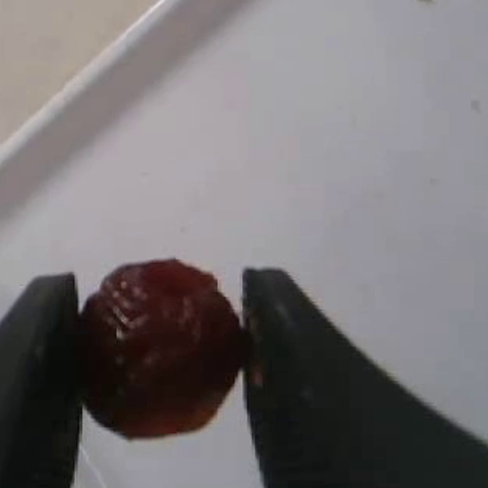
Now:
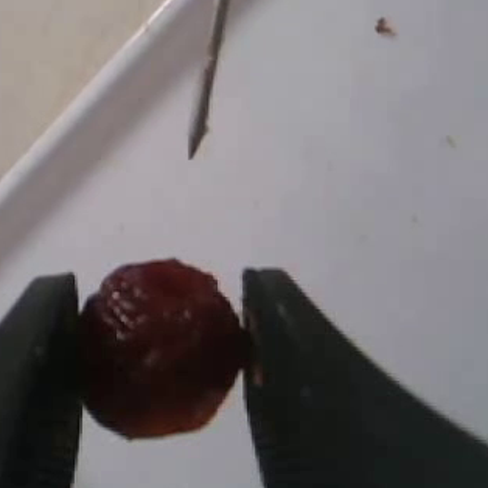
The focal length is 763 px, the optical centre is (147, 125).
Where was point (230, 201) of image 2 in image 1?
[254, 152]
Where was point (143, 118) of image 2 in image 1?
[177, 67]
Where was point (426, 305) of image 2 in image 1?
[438, 265]
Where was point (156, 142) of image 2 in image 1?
[187, 90]
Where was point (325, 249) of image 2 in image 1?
[343, 204]
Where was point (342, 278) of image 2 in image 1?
[357, 234]
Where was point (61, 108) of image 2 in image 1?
[98, 53]
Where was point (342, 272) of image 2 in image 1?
[358, 228]
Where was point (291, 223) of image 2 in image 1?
[312, 177]
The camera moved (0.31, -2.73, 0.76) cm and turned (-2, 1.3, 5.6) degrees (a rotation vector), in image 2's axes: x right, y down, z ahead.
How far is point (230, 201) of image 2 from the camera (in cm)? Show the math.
Match in image 1: (254, 152)
Lens distortion: small
Without the rotation = (254, 152) rotated by (2, -1.3, -5.6) degrees = (237, 116)
Disparity in y = 116 - 201 = -85 px
Pixels from centre = 116 - 125 = -9 px
Depth = (focal length * move down - pixels from centre * move ahead) / disparity = (763 * (-2.73) - (-9) * 0.76) / (-85) = (-2082.99 - (-6.84)) / (-85) = -2076.15 / (-85) = 24.4 cm
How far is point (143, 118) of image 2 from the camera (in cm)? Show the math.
Match in image 1: (177, 67)
Lens distortion: small
Without the rotation = (177, 67) rotated by (2, -1.3, -5.6) degrees = (153, 38)
Disparity in y = 38 - 118 = -80 px
Pixels from centre = 38 - 125 = -87 px
Depth = (focal length * move down - pixels from centre * move ahead) / disparity = (763 * (-2.73) - (-87) * 0.76) / (-80) = (-2082.99 - (-66.12)) / (-80) = -2016.87 / (-80) = 25.2 cm
